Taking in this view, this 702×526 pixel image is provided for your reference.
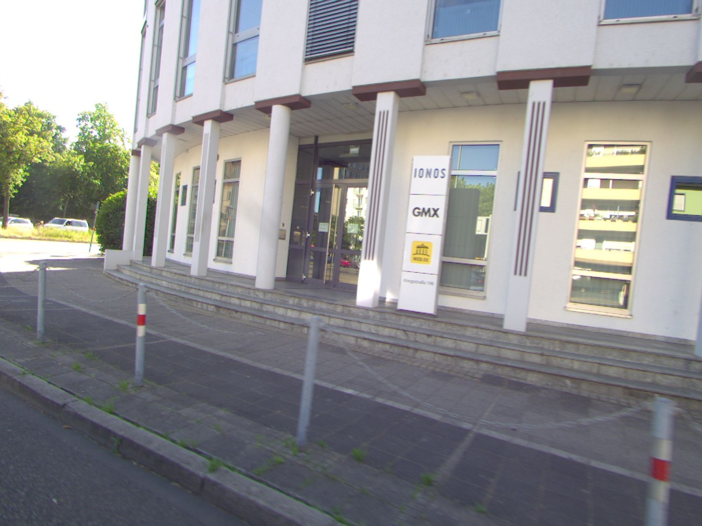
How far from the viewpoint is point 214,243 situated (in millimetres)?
12271

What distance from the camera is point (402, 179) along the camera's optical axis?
27.9 feet

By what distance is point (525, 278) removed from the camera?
6.18 m

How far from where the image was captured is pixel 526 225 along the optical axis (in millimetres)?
6189

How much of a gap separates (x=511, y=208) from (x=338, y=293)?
4.04 meters

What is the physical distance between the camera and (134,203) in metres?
15.6

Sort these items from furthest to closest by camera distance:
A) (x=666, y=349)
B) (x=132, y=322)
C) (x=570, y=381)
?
(x=132, y=322), (x=666, y=349), (x=570, y=381)

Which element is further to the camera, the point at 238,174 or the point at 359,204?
the point at 359,204

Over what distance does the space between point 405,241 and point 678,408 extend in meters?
4.82

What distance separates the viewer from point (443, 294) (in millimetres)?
8008

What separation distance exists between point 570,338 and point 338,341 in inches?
133

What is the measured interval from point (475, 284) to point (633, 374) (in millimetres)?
3065

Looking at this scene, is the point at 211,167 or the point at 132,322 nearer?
the point at 132,322

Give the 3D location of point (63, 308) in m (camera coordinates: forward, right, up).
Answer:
(7.70, -5.07, -0.78)

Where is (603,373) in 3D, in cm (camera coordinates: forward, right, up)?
(539, 319, -135)

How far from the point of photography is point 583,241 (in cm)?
728

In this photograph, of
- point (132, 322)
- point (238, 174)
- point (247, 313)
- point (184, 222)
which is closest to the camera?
point (132, 322)

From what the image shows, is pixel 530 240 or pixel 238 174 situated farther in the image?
pixel 238 174

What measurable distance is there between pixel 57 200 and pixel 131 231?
53814mm

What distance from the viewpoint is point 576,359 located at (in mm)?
5458

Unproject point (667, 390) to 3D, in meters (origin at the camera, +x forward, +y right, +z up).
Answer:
(4.99, 3.72, -1.45)

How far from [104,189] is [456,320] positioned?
68.1 m

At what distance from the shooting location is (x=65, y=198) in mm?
59641
